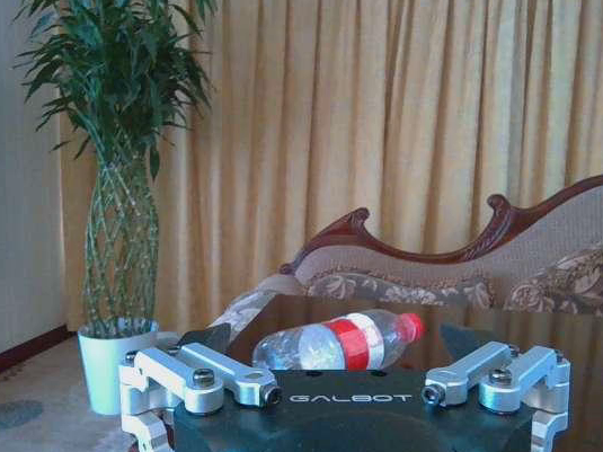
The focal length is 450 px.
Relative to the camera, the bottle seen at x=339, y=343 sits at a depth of 0.40 metres.
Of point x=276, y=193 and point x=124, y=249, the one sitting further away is point x=276, y=193.
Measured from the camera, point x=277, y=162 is 2.45 metres away.
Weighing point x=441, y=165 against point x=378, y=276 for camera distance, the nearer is point x=378, y=276.
